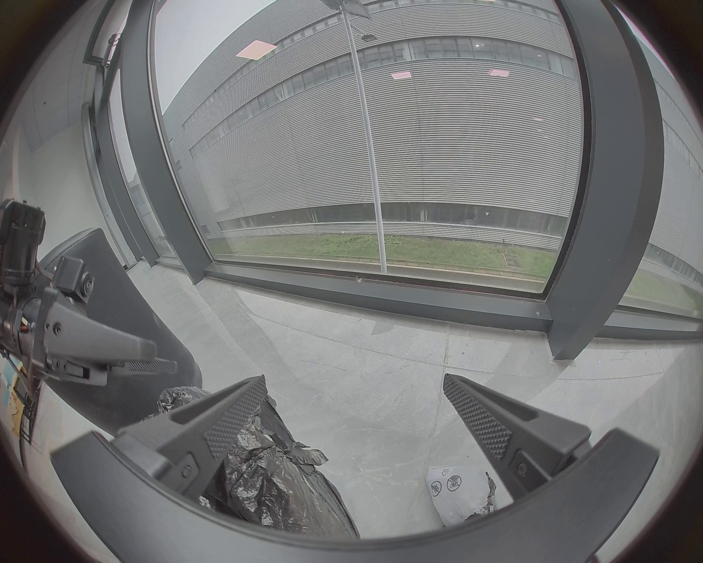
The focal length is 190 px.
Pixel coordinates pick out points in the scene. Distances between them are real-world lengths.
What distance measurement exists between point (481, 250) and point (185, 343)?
937mm

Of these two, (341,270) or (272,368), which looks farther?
(341,270)

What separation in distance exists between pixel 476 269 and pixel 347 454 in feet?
1.583

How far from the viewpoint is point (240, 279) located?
74.2cm

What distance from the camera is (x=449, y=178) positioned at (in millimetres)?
332

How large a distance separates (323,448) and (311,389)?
0.402ft

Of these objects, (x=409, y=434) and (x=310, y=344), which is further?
(x=310, y=344)

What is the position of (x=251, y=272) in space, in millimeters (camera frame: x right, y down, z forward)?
(-412, -41, 734)

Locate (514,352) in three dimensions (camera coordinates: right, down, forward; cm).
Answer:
(36.6, 15.4, 32.6)

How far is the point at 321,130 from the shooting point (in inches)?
14.40

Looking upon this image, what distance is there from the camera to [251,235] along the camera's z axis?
677 millimetres

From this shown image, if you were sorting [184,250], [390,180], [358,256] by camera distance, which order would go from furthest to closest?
[184,250], [358,256], [390,180]

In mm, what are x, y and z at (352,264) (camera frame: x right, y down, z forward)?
(6, -56, 568)

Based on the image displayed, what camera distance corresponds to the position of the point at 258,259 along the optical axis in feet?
2.481

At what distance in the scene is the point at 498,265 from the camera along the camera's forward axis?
1.272ft

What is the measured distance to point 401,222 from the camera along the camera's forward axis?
43.5 centimetres

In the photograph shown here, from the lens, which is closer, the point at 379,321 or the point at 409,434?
the point at 409,434

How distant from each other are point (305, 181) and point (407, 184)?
0.264 m

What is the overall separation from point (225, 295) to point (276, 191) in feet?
1.611

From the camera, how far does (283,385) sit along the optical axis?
0.376 metres

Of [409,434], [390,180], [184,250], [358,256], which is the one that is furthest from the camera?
[184,250]

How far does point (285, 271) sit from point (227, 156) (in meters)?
0.456

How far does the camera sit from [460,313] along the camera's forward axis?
0.410 metres
